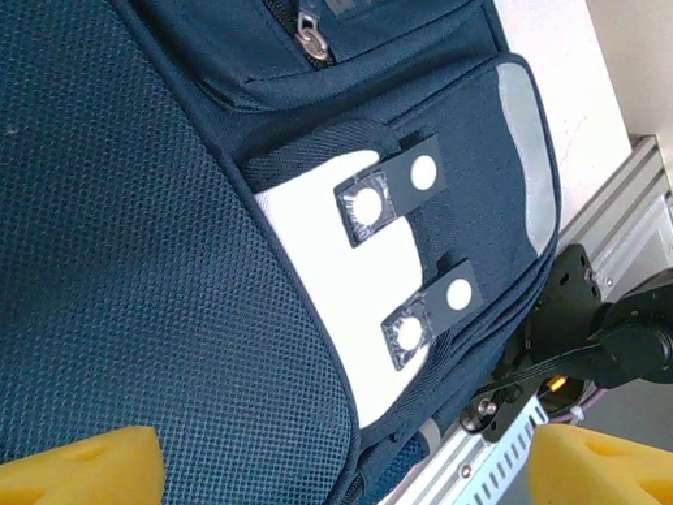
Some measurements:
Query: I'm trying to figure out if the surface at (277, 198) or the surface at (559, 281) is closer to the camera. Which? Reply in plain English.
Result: Of the surface at (277, 198) and the surface at (559, 281), the one in front from the camera's view is the surface at (277, 198).
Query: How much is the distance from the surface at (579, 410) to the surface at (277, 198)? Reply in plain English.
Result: The Euclidean distance from the surface at (579, 410) to the surface at (277, 198) measures 0.420m.
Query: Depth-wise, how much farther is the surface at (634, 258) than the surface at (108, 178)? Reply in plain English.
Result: With the surface at (108, 178) set to zero depth, the surface at (634, 258) sits at 0.404m.
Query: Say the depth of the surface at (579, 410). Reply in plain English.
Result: The estimated depth of the surface at (579, 410) from the camera is 0.471m.
